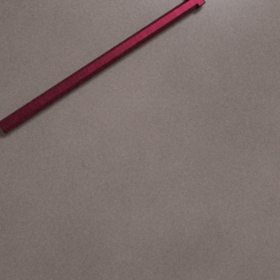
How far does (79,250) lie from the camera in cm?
18.6

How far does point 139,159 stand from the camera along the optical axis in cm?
19.0

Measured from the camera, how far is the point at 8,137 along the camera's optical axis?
0.186 meters

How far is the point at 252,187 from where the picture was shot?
194 millimetres

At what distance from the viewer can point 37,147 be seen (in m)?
0.187

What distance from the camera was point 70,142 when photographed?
0.188m

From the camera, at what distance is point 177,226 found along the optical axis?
19.0 cm

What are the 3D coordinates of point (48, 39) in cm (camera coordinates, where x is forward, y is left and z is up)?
(18.9, 3.3, 3.6)

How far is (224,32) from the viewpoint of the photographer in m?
0.197

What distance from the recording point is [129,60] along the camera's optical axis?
0.192 meters
